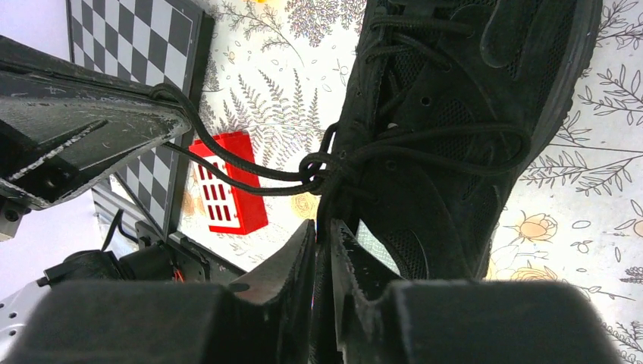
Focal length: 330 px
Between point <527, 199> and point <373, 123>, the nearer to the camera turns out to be point <373, 123>.
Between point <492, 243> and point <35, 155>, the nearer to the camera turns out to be point <35, 155>.
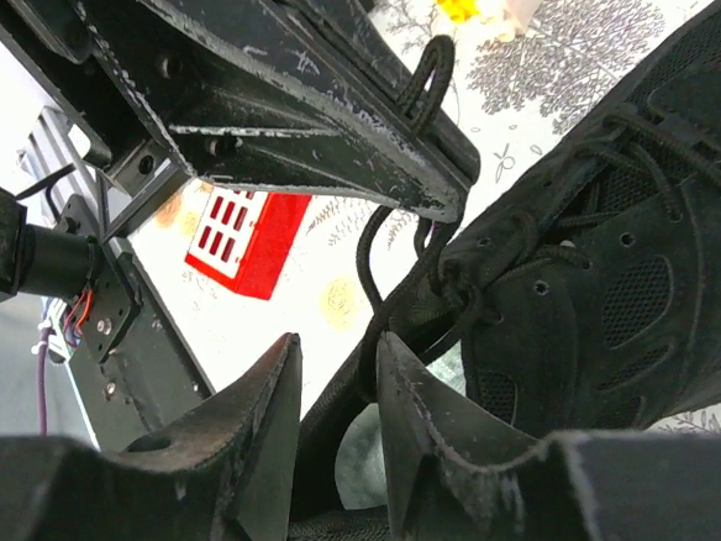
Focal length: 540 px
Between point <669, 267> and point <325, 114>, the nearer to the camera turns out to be point <325, 114>.
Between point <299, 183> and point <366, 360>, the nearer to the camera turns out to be point <299, 183>.
